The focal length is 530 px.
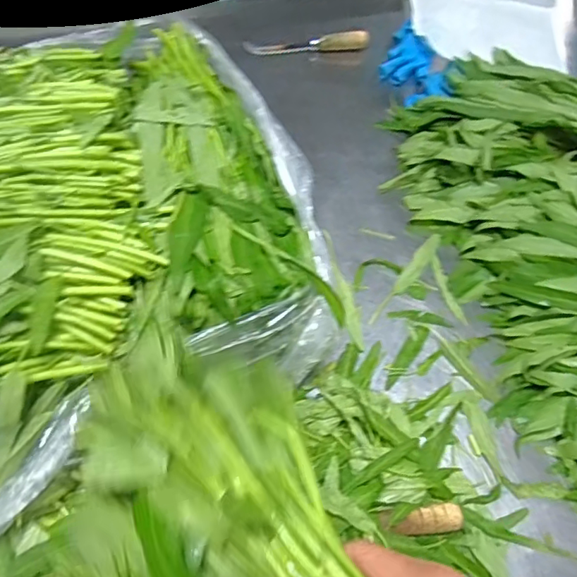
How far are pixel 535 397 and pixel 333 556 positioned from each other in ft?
1.308

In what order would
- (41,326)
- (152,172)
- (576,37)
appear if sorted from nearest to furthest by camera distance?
(41,326) → (152,172) → (576,37)

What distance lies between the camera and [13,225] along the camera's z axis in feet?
1.411

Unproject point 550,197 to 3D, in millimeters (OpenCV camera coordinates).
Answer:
(323, -112, 658)

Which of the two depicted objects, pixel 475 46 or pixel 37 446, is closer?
pixel 37 446

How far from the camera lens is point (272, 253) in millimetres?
485

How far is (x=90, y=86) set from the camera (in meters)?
0.538

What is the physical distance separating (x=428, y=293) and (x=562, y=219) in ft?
0.602

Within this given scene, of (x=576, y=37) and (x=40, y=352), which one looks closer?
(x=40, y=352)

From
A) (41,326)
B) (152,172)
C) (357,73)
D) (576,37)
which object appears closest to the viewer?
(41,326)

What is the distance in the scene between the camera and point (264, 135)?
1.769ft

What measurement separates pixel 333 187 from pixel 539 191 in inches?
10.40

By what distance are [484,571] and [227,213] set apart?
397 millimetres

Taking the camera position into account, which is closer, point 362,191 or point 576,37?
point 362,191

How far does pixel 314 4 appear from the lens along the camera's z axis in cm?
105.2

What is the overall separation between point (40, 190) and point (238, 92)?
0.737 feet

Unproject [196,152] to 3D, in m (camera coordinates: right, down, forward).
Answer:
(-0.088, -0.130, 0.510)

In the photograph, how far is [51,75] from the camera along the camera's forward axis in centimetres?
53.2

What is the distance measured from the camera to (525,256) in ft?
2.086

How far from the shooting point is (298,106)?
83.1 centimetres

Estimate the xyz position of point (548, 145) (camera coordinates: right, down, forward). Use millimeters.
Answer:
(361, -198, 742)

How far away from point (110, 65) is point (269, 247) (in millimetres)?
263

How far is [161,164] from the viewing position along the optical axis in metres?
0.500
